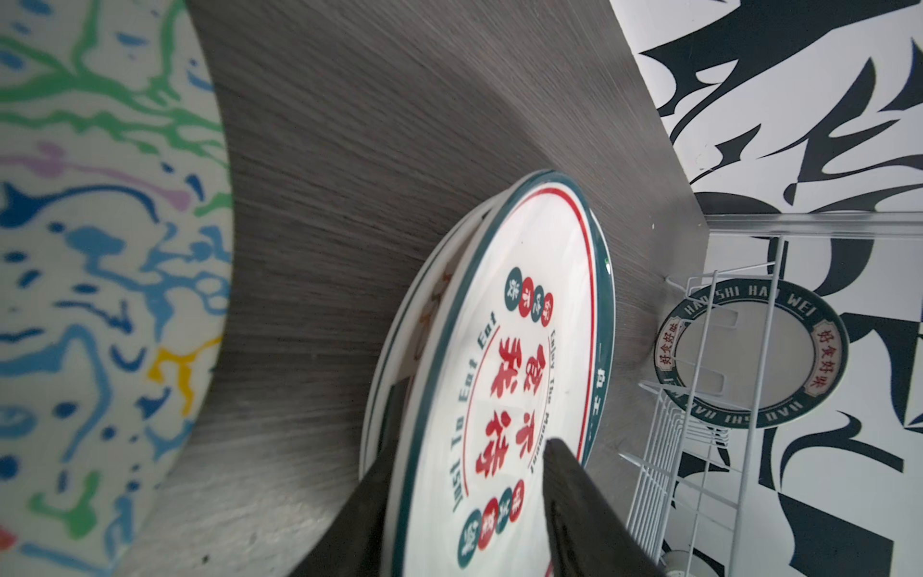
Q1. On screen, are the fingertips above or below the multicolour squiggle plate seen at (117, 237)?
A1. The fingertips appear below the multicolour squiggle plate seen at (117, 237) in the image.

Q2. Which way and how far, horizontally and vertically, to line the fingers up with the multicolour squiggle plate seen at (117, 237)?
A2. 3 inches to the left and 2 inches up to line up with the multicolour squiggle plate seen at (117, 237).

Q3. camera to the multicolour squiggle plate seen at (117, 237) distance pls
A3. It's roughly 3 inches from the lens.

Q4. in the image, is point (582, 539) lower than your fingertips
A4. Yes.

